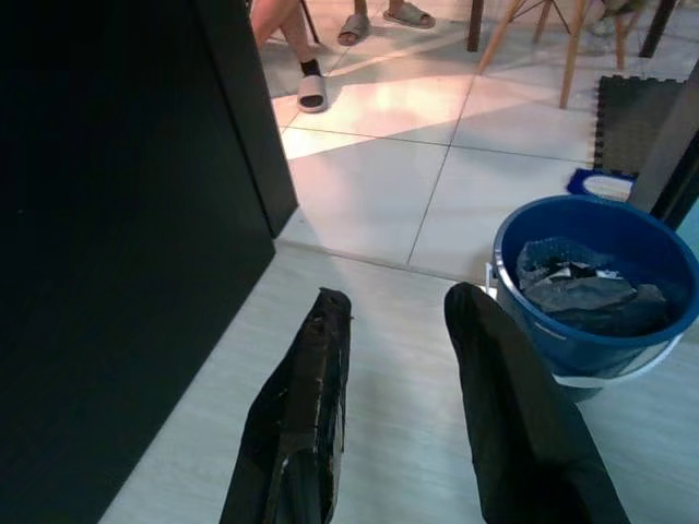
Find the dark crumpled stuff. Give the pixel, then the depth in meters. Return JSON. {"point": [583, 290], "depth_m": 0.683}
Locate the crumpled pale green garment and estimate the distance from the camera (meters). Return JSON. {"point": null, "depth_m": null}
